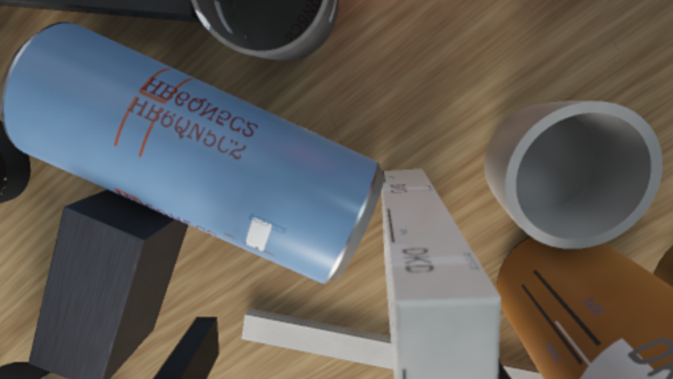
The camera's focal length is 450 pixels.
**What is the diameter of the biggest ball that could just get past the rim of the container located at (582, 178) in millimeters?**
44

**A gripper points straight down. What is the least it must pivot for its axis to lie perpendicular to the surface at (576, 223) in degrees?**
88

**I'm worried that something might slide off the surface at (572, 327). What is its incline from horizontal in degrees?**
90

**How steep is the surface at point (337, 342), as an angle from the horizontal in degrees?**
0

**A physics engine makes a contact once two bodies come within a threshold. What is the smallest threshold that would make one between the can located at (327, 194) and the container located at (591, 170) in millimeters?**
42

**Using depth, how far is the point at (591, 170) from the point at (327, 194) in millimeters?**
115

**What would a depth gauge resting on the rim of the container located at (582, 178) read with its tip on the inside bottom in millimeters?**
35

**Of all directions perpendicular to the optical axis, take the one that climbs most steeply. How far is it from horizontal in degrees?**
13

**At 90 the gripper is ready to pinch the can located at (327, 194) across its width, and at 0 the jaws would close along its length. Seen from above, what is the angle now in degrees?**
24

